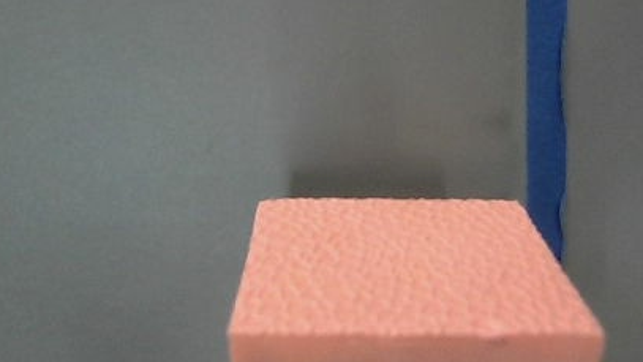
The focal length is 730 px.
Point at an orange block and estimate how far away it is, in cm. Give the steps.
Position in the image: (419, 345)
Endpoints: (231, 350), (601, 350)
Apparent span = 601 - 231 = 370 px
Real span ~ 5.9 cm
Depth = focal length * real span / apparent span = 730 * 5.9 / 370 = 11.6 cm
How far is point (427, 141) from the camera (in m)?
0.181
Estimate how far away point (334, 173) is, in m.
0.183
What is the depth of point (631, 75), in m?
0.178
